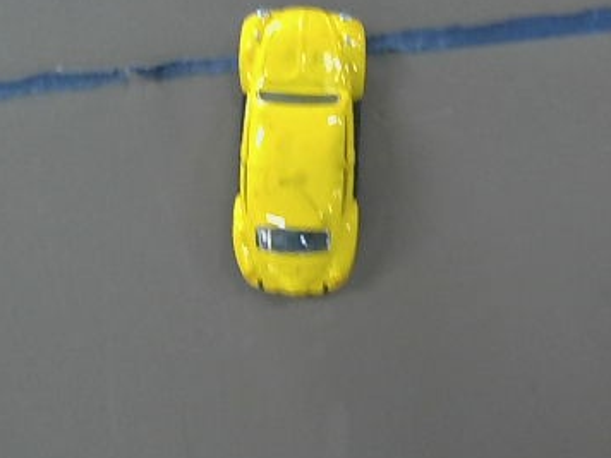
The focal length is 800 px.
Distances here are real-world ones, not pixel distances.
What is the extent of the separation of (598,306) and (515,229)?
0.144 feet

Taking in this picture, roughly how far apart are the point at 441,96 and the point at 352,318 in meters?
0.095

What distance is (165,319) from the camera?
12.59 inches

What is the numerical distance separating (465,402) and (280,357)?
75 mm

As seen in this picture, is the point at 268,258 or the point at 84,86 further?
the point at 84,86

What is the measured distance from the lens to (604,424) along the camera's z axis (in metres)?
0.314

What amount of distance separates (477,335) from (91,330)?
0.153 meters

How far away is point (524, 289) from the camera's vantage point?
0.315m

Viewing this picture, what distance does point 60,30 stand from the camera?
321mm

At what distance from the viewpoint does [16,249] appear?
1.055ft

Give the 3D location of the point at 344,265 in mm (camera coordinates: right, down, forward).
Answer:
(15, 14, 302)

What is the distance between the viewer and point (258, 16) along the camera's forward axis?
0.307 m

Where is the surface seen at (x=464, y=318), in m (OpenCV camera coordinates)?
(0.062, 0.035, 0.316)

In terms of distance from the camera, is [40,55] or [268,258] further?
[40,55]

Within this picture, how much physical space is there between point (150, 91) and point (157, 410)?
127 mm

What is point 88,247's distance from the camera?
1.052 feet

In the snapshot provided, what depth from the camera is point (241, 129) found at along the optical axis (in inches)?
12.54

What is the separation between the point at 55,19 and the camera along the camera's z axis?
0.321 m

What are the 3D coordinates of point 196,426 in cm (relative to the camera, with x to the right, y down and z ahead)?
(-4.3, 7.7, 31.9)

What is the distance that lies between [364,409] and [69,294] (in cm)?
12.5
